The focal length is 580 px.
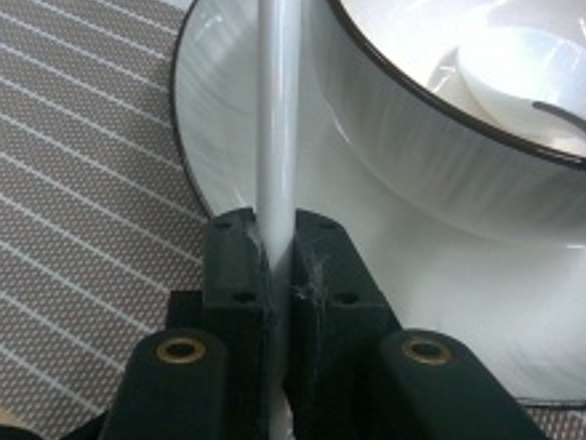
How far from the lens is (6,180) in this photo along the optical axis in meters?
0.176

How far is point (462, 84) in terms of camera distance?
6.93 inches

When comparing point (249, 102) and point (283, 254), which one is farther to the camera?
point (249, 102)

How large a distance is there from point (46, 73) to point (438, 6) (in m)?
0.132

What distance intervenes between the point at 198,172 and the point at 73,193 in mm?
53

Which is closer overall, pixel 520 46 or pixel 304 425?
pixel 304 425

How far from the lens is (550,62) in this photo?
177 millimetres

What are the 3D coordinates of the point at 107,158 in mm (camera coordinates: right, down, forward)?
(-61, -20, 184)

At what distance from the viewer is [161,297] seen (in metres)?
0.163

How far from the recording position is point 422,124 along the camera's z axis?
117 millimetres

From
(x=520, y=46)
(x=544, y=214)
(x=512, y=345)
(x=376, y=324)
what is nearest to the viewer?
(x=376, y=324)

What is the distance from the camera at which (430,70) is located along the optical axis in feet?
0.585

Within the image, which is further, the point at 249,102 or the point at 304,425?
the point at 249,102

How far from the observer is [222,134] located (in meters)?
0.169

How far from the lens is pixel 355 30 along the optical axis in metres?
0.118

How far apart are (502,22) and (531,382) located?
103 mm

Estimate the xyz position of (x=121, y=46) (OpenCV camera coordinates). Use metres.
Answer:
(-0.064, -0.064, 0.209)

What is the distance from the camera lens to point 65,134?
0.187m

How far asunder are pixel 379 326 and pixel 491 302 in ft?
0.310

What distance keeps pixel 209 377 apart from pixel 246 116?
126 mm

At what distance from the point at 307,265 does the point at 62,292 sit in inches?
3.91

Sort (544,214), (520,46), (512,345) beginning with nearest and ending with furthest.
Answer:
(544,214) < (512,345) < (520,46)

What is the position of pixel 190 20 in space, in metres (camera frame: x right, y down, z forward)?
(-0.031, -0.060, 0.173)
